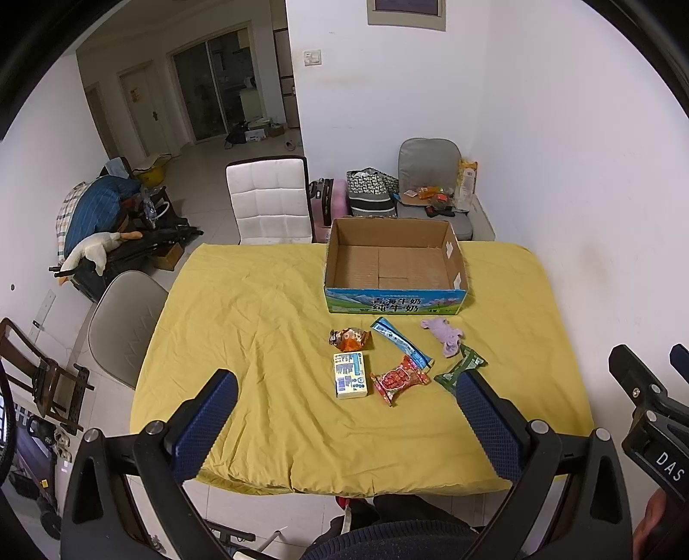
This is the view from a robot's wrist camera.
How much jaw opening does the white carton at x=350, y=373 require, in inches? I'd estimate 3 inches.
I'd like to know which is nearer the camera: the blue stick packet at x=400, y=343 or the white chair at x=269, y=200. The blue stick packet is in front.
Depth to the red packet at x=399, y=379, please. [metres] Approximately 0.61 metres.
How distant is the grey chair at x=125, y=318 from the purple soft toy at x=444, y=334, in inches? Approximately 43 inches.
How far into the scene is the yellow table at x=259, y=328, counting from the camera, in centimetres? About 73 centimetres.
